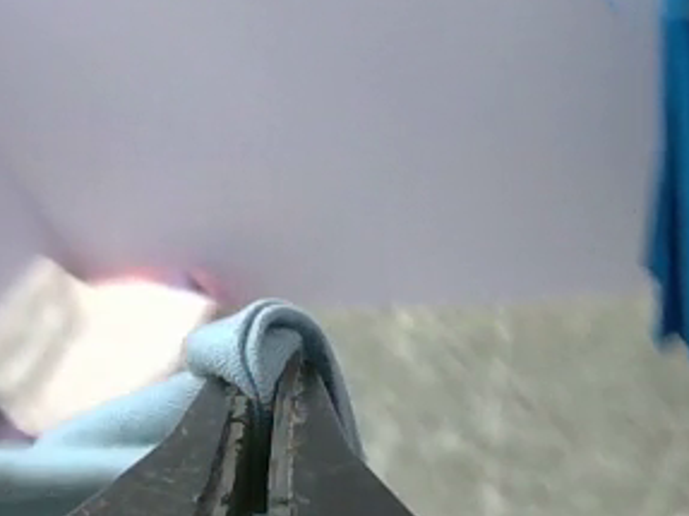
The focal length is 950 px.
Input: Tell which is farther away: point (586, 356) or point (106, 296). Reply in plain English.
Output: Point (106, 296), it's more distant.
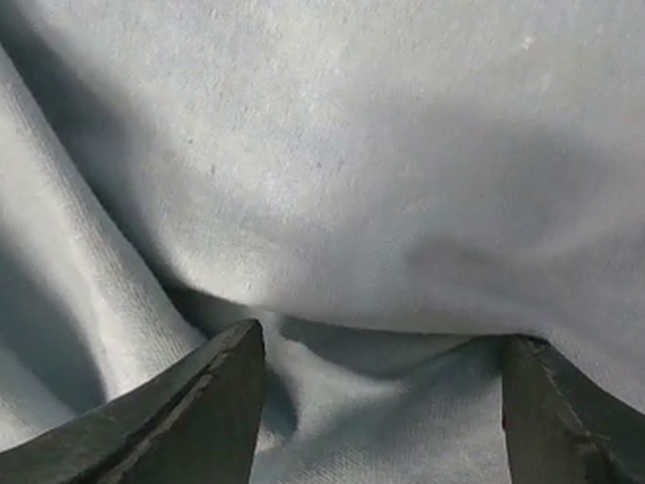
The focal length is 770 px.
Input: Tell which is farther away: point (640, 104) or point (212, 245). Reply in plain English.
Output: Point (212, 245), it's more distant.
